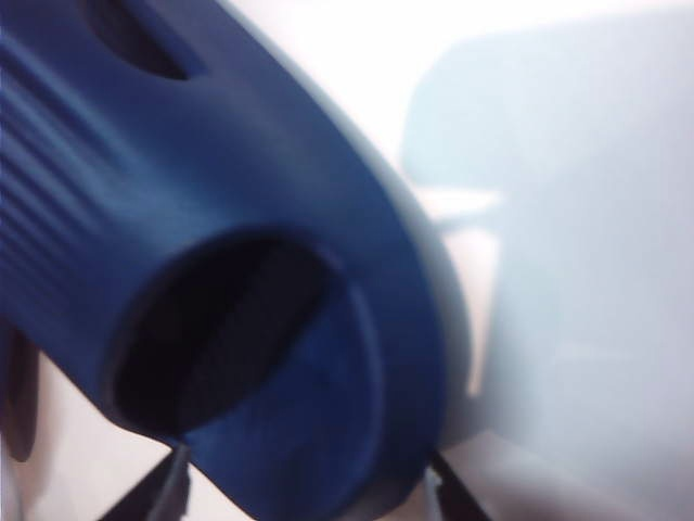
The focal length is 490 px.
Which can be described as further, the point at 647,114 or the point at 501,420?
the point at 501,420

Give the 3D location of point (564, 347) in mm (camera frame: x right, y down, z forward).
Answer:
(41, 17, 95)

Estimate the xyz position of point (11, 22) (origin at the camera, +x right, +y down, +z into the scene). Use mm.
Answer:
(-62, -43, 89)

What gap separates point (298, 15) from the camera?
0.401ft

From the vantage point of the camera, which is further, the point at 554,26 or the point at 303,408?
the point at 303,408

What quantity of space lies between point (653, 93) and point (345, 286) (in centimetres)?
6.0

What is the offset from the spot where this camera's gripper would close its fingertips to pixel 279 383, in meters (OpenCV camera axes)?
(-0.008, -0.008, 0.018)

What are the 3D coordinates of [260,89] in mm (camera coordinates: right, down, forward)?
(-19, -35, 103)

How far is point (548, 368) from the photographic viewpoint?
0.321ft

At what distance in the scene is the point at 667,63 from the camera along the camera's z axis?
7.6cm

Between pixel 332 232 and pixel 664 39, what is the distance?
0.201 feet

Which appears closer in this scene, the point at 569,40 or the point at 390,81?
the point at 569,40

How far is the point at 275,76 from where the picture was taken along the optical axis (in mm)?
108

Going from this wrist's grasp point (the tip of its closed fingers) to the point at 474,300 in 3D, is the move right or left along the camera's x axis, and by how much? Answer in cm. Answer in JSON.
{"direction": "right", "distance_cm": 3.5}

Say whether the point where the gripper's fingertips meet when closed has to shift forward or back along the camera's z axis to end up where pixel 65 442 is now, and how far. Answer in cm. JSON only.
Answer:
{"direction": "forward", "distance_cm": 21.3}

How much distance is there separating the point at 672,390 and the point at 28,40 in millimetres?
129

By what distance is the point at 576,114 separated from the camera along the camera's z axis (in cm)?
8.6

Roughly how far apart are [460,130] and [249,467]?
0.092 meters

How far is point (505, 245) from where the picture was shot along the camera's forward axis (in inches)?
3.89

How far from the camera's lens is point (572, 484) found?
0.326ft

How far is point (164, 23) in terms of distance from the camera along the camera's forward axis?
10.3 centimetres

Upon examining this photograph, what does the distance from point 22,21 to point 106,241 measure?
0.044 meters

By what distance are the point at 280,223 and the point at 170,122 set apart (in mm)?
28

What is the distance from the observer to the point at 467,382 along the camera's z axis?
0.363ft

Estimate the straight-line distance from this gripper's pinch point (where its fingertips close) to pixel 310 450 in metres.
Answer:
0.012
